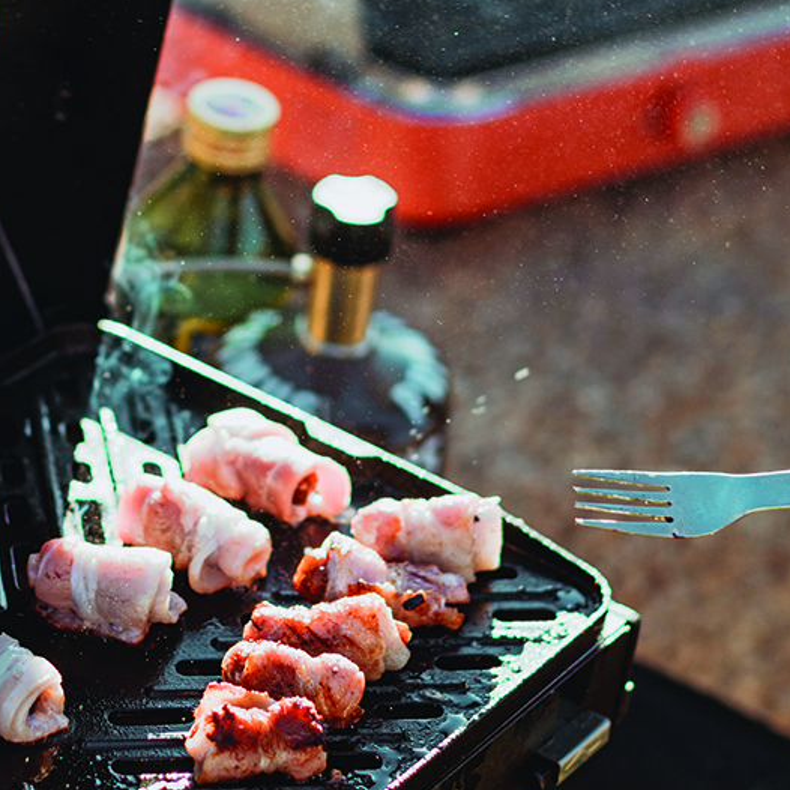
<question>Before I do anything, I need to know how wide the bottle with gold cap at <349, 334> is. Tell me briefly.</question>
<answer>Probably around 9.0 centimeters.</answer>
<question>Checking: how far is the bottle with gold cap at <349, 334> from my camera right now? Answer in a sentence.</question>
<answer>I'd estimate 110.2 centimeters.</answer>
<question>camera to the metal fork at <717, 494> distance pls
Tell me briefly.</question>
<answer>Roughly 89.7 centimeters.</answer>
